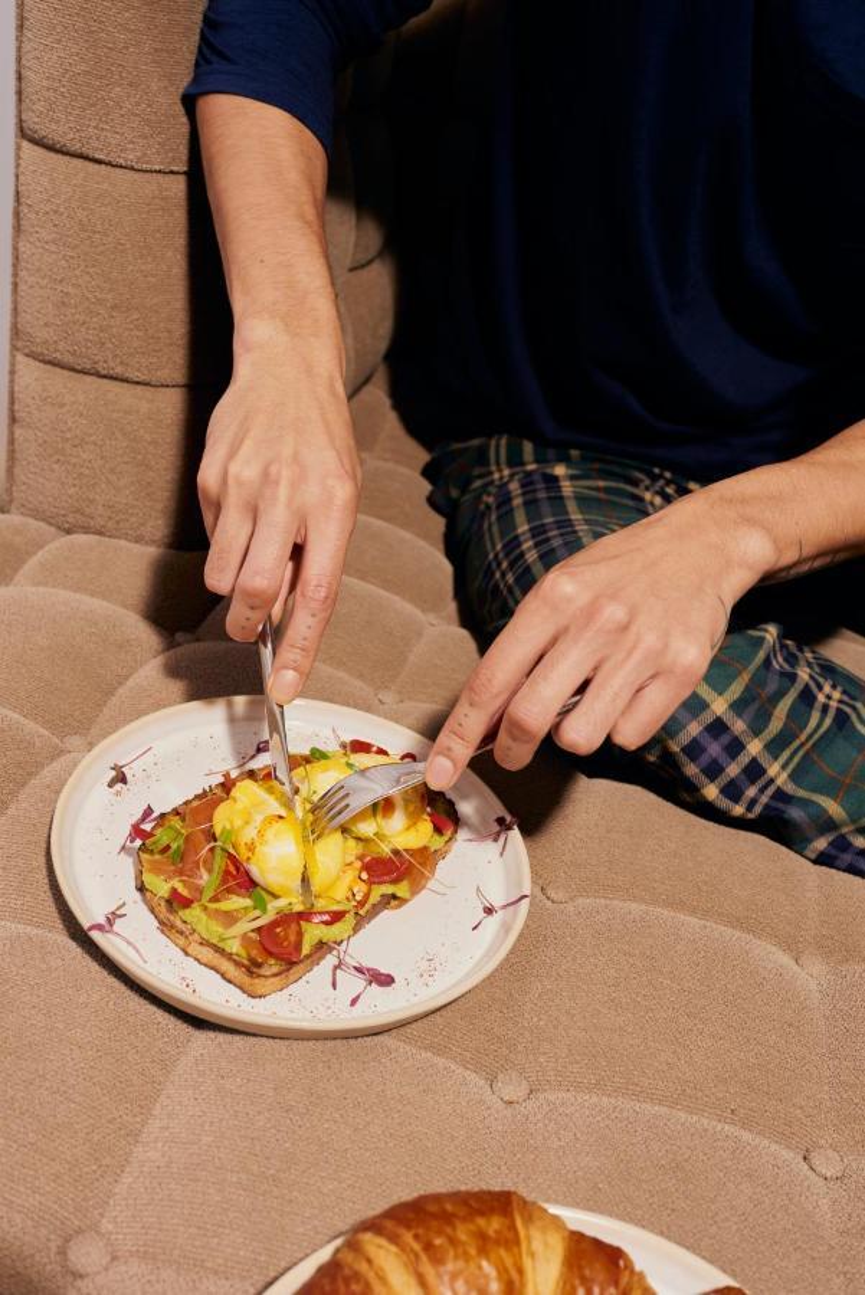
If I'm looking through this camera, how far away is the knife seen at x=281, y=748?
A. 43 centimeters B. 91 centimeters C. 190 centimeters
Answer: B
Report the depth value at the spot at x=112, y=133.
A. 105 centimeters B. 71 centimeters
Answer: A
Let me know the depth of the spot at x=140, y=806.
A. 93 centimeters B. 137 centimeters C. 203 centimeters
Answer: A
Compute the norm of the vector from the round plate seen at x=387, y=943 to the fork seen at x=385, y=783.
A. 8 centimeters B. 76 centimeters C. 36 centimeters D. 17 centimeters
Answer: A
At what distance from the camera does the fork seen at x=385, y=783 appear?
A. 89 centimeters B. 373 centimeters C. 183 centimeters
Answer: A
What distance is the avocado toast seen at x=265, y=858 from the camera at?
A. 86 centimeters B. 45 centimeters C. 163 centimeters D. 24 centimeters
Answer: A
